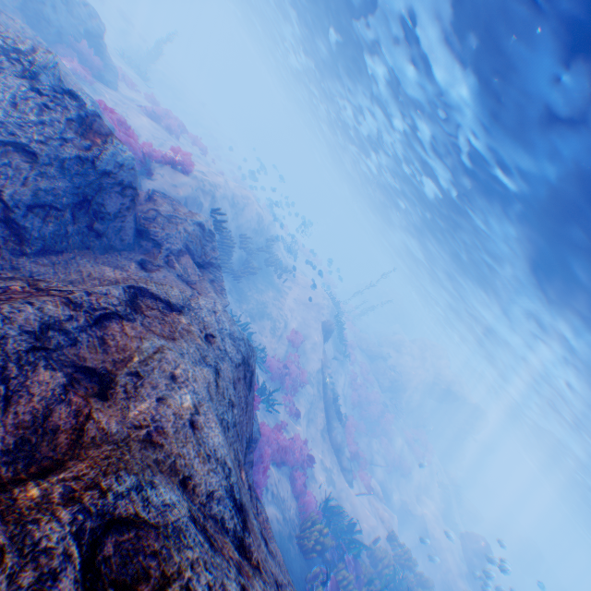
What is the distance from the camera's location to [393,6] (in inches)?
428

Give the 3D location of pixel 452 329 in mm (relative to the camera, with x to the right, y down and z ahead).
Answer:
(22128, 4737, 41531)

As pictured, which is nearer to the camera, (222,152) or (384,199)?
(384,199)

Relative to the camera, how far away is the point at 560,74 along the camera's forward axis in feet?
22.5

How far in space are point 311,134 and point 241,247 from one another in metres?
45.4

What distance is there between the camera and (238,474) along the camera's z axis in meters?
3.11

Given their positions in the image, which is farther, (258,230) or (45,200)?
(258,230)

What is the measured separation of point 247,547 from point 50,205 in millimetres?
5346

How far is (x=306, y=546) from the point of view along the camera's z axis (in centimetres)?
895

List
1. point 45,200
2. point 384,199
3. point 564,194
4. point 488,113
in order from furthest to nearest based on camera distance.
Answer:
point 384,199
point 488,113
point 564,194
point 45,200

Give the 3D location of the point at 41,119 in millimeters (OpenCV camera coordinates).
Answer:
(-4089, -2828, 4750)

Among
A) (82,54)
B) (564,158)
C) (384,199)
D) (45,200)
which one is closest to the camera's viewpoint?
(45,200)

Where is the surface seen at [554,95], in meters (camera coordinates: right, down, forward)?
(6.39, -4.93, 7.29)

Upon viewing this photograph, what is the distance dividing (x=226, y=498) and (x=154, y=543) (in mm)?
854

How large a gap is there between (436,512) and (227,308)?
2560 cm

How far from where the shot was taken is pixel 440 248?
2391cm

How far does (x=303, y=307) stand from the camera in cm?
2170

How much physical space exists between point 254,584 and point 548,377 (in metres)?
24.2

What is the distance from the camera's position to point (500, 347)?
82.2ft

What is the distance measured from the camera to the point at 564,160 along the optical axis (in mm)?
8141

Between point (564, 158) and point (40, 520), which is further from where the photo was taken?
point (564, 158)

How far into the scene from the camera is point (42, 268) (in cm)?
418

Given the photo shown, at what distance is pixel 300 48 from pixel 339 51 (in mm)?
10358
